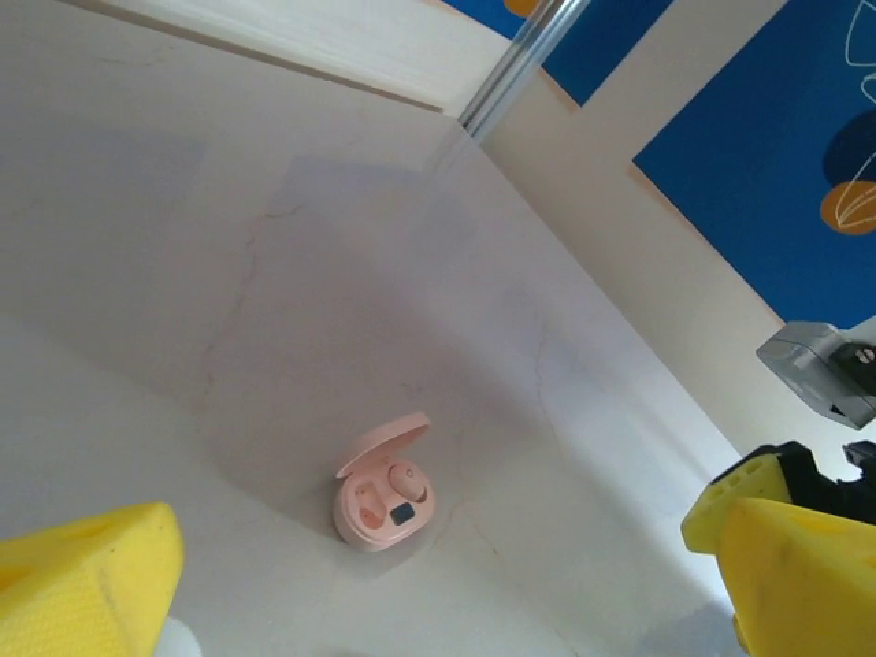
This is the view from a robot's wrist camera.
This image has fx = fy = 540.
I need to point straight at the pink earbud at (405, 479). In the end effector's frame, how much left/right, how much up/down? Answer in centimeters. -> 2.0 centimeters to the left and 12.2 centimeters down
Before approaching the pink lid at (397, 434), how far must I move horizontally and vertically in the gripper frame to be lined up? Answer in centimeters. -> 2.2 centimeters to the left and 8.7 centimeters down
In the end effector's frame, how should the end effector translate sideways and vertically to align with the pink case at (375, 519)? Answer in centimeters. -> 3.3 centimeters to the left and 12.6 centimeters down
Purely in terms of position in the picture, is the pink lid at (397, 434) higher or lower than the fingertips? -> higher
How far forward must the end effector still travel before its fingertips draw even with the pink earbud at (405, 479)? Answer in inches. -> 5.9 inches
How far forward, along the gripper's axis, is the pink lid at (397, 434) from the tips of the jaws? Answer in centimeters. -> 14.3 centimeters
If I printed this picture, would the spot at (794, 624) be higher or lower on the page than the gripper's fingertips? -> lower
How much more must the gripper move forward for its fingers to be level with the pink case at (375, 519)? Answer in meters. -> 0.126 meters
